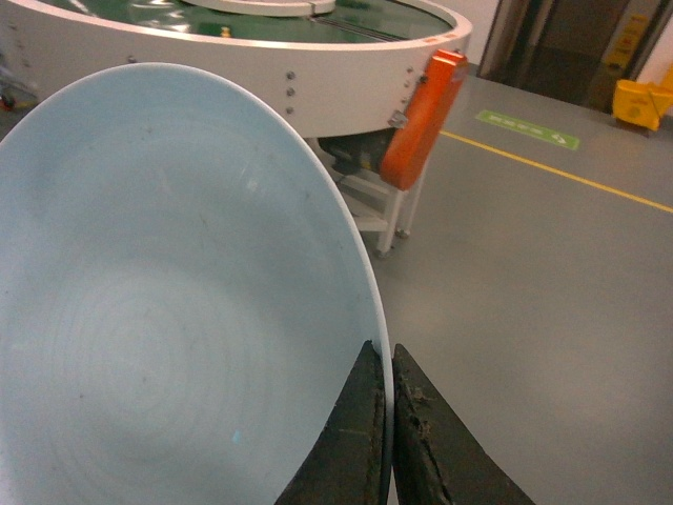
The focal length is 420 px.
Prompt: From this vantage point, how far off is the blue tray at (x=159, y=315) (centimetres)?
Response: 13.7 cm

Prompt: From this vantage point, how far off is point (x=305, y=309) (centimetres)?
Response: 10.9 cm

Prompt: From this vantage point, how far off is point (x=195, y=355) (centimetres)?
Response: 13.1 cm

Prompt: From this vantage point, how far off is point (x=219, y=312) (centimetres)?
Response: 13.1 cm

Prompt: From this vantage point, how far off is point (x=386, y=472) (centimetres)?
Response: 8.7 cm

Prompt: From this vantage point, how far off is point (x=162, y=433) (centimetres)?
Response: 13.0 cm

